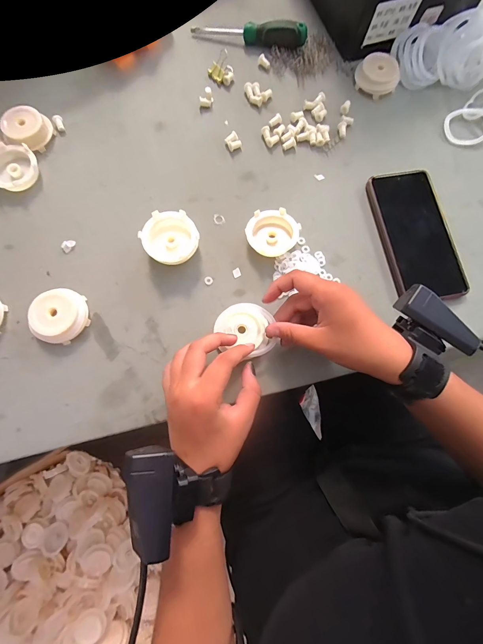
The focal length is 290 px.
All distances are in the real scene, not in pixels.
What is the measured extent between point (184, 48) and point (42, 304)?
1.317 feet

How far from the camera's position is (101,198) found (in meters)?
0.355

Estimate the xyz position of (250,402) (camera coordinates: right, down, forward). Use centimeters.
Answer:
(0.8, 7.0, 25.0)

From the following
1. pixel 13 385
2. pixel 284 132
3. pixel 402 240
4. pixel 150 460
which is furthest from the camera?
pixel 284 132

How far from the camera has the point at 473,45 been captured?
386 millimetres

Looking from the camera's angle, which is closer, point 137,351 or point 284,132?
point 137,351

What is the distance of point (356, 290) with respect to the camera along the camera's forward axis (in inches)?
13.38

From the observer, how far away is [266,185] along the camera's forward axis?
36.6cm

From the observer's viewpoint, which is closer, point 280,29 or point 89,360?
point 89,360

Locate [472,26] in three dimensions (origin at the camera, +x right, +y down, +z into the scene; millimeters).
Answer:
(305, -391, 380)

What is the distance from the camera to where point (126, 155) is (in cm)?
37.1

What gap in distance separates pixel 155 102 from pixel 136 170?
0.339ft

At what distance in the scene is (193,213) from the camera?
1.160 ft

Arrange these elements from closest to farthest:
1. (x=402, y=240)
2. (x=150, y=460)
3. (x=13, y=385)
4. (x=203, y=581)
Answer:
(x=150, y=460) → (x=203, y=581) → (x=13, y=385) → (x=402, y=240)

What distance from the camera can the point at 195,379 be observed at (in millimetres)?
239

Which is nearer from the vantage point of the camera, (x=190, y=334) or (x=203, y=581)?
(x=203, y=581)

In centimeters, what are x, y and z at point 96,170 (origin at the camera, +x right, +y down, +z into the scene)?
(-18.4, -19.1, 36.5)

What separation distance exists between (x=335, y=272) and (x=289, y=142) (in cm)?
18.4

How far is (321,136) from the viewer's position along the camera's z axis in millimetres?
373

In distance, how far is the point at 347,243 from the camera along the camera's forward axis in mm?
350

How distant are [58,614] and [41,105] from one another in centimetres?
89.3

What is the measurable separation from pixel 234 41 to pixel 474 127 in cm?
35.5

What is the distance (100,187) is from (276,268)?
242 mm
